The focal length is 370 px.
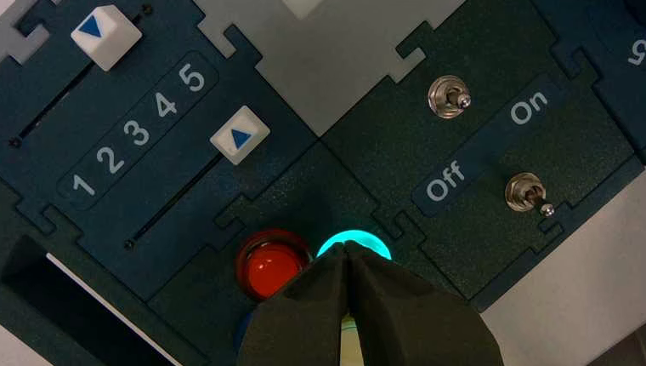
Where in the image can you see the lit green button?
(359, 240)

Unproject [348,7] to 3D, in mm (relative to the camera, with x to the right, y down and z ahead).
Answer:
(10, -67, 141)

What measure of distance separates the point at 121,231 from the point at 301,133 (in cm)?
8.1

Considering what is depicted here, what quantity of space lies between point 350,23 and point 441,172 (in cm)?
7.0

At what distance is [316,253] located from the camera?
154mm

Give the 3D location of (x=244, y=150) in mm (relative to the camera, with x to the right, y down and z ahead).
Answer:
(-28, -12, 133)

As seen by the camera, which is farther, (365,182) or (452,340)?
(365,182)

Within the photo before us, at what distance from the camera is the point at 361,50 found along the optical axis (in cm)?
14.4

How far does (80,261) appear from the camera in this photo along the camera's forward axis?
145 mm

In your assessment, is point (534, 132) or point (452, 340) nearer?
point (452, 340)

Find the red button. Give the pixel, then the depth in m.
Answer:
(269, 267), 0.144 m

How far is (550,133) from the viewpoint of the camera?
6.12 inches

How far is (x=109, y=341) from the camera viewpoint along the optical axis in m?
0.16

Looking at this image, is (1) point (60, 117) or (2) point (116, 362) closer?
(1) point (60, 117)

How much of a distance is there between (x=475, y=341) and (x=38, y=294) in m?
0.17

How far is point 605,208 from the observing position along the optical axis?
0.25 m

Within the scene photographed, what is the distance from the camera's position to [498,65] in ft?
0.49

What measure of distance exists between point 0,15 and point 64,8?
2.2 centimetres

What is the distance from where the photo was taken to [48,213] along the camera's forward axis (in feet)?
0.46
